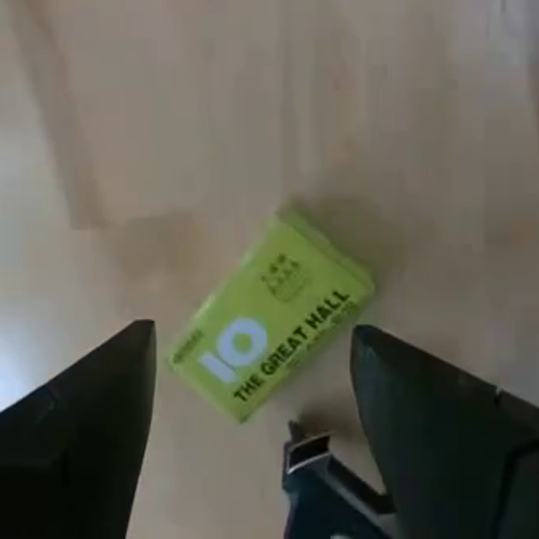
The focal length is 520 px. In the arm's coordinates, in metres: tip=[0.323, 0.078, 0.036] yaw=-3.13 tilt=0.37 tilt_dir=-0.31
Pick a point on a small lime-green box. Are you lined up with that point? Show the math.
Small lime-green box: at (275, 315)
Going straight down, the gripper lands at: (291, 293)
Offset right in the image ≈ -0.004 m
Offset up in the image ≈ -0.007 m
Image right, in the arm's axes = (cos(yaw), sin(yaw)) = (cos(-3.13), sin(-3.13)) = (-1.000, -0.012)
Image up, in the arm's axes = (-sin(yaw), cos(yaw)) = (0.012, -1.000)
Move = offset right × image right + offset up × image up = -0.004 × (-1.000, -0.012) + (-0.007) × (0.012, -1.000) = (0.004, 0.007) m
New position = tip + move = (0.323, 0.078) + (0.004, 0.007) = (0.327, 0.085) m
Length of the move = √(0.004² + 0.007²) = 0.008 m
Lined up (within 0.02 m)? 0.008 < 0.02, so yes
